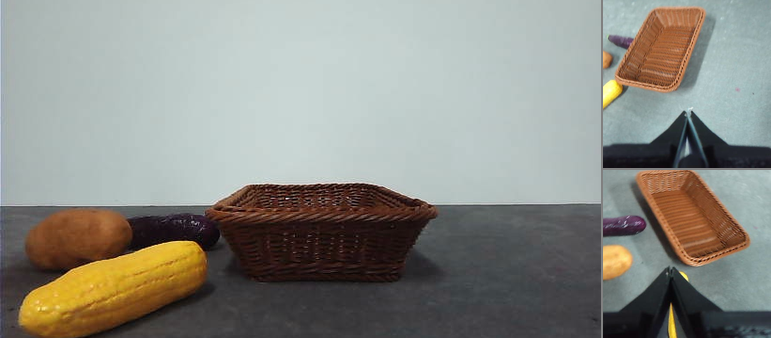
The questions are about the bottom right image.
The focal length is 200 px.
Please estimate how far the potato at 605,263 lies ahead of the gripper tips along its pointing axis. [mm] Around 188 millimeters.
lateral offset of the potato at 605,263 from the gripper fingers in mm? Left: 112 millimeters.
